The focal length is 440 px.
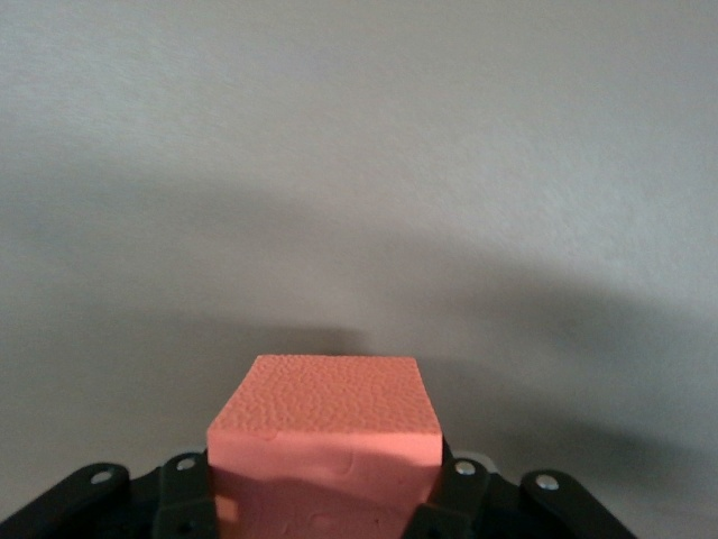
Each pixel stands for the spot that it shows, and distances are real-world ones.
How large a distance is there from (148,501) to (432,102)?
0.588 ft

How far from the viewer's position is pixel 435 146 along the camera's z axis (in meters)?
0.197

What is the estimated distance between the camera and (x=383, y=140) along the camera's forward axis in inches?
7.71

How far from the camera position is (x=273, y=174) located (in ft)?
0.646

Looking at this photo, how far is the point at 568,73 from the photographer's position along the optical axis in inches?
7.62

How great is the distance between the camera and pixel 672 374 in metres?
0.219

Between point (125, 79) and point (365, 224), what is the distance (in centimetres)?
12.3

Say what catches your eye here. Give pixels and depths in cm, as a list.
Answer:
- orange block (325,431): 10.8 cm

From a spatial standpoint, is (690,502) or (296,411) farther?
(690,502)

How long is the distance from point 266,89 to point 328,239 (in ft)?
0.235

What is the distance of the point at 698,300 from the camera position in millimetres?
213

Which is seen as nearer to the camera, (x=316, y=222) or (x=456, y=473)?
(x=456, y=473)

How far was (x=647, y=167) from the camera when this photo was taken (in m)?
0.201

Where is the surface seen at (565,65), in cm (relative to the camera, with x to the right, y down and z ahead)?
(9.1, -9.3, 19.3)

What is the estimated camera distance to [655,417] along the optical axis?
222 millimetres

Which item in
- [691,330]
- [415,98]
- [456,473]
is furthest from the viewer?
[691,330]

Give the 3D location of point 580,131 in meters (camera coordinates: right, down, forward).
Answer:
(0.100, -0.065, 0.198)

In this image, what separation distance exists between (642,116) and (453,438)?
0.178 metres
